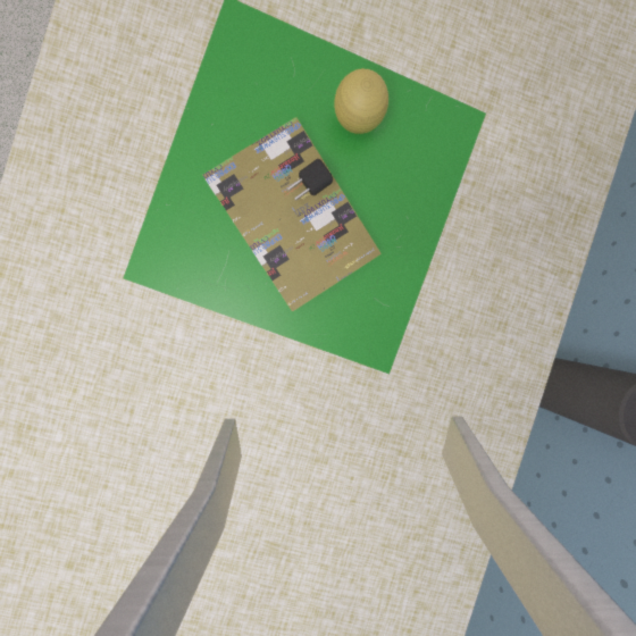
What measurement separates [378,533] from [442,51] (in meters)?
0.58

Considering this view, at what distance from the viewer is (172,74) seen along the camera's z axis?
34.8cm

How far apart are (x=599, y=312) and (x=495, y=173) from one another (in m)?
0.33

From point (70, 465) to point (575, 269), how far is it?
2.109 ft

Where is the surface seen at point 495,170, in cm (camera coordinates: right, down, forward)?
(21.5, -17.8, 38.2)

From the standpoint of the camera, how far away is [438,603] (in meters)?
0.40

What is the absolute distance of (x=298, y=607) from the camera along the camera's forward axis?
1.256ft

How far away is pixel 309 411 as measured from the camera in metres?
0.38

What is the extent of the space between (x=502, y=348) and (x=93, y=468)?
0.50 metres

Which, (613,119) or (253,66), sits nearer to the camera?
(253,66)

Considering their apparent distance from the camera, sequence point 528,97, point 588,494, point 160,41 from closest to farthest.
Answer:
point 160,41, point 528,97, point 588,494

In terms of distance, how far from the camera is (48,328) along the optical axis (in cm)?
34.8

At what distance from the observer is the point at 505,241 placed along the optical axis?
0.39 meters

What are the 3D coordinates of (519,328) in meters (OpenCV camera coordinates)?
(0.251, 0.013, 0.392)

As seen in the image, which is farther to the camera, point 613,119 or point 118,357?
point 613,119

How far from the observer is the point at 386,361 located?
0.38 m

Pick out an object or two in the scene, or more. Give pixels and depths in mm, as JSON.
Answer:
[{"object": "ball", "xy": [361, 101], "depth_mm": 312}, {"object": "plug", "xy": [314, 178], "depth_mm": 335}, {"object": "book", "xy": [286, 226], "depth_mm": 352}]

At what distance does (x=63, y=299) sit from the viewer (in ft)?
1.14
